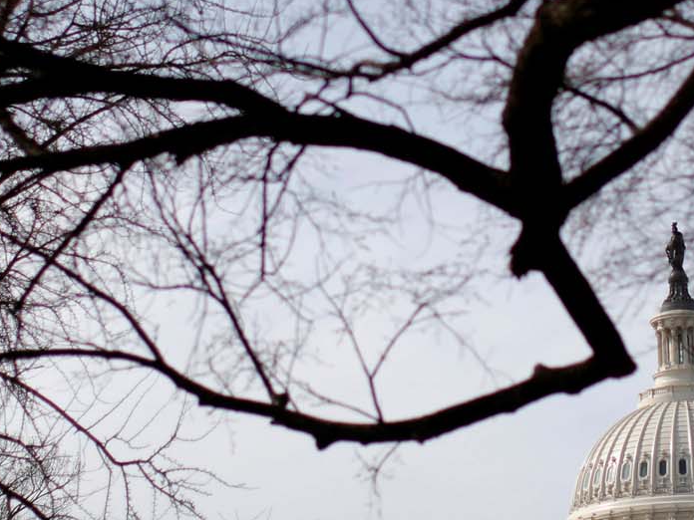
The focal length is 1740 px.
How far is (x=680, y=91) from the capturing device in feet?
12.0

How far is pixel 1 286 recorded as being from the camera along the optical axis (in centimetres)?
602

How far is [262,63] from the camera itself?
5.18 m

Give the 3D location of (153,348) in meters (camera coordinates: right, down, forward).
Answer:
(-0.43, 0.19, 3.94)

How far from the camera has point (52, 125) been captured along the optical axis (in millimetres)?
5635

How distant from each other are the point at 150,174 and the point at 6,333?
1.14 m

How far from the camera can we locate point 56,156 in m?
4.06

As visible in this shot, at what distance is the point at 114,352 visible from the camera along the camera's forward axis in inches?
159

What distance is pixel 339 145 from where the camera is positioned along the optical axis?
390 cm

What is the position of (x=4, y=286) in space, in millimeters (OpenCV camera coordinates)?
(-1152, 85, 5991)

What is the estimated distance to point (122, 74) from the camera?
408 centimetres

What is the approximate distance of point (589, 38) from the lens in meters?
3.47

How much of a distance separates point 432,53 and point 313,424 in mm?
880

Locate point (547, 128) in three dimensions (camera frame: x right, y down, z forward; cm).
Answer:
(42, -28, 361)
